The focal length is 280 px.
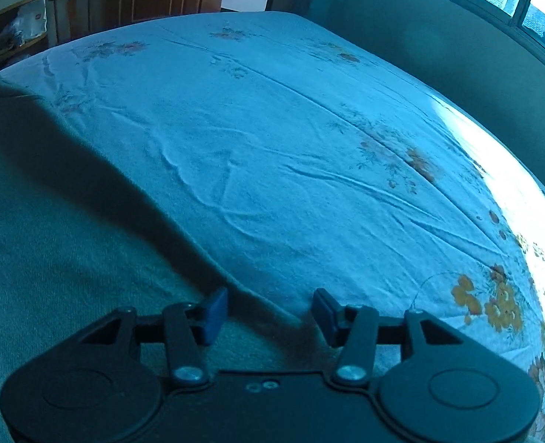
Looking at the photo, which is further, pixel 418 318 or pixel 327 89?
pixel 327 89

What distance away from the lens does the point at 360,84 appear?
1.531ft

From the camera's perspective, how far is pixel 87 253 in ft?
0.451

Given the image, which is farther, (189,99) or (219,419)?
(189,99)

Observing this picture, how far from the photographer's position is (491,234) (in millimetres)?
259

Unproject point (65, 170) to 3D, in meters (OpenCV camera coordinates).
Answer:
(-0.165, -0.042, 0.172)

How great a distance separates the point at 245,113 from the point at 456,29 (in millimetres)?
1164

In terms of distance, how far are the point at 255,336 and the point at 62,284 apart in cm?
11.4

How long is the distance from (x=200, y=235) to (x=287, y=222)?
64 mm

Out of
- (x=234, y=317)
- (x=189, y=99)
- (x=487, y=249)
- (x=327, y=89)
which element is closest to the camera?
(x=234, y=317)

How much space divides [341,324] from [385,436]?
0.065 metres

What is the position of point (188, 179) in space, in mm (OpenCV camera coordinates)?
(-67, -34, 214)

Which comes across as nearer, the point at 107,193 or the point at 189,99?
the point at 107,193

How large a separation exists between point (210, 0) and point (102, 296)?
2.399m

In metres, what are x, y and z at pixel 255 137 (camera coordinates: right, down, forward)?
(-0.017, -0.084, 0.267)

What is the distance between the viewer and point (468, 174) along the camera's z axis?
0.342 metres

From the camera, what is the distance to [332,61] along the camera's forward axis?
21.24 inches

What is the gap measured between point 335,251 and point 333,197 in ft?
0.186

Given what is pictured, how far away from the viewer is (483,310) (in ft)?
0.614

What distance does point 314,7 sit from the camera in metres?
1.012

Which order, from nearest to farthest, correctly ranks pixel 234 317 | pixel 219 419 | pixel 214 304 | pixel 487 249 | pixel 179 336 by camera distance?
pixel 219 419, pixel 179 336, pixel 214 304, pixel 234 317, pixel 487 249

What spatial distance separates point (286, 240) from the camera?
19.3cm

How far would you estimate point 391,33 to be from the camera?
953mm
